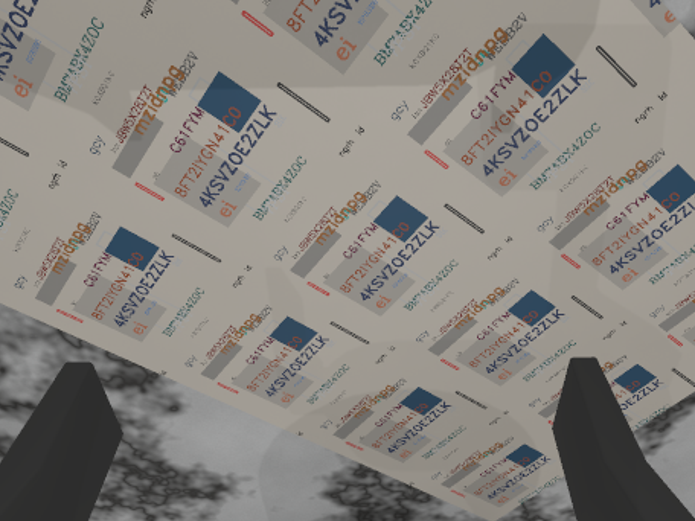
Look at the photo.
- the spot at pixel (235, 300) → the spot at pixel (0, 244) length (centimetres): 7.7
- distance camera to the spot at pixel (235, 300) (centimetres): 22.8
- 3D distance between the spot at pixel (134, 174) and the spot at pixel (217, 485) (centimetres): 16.3
- depth order the spot at pixel (217, 485) vs the spot at pixel (464, 67) - farther: spot at pixel (217, 485)
- Euclidean the spot at pixel (464, 67)–the spot at pixel (471, 191) (centimetres): 4.0
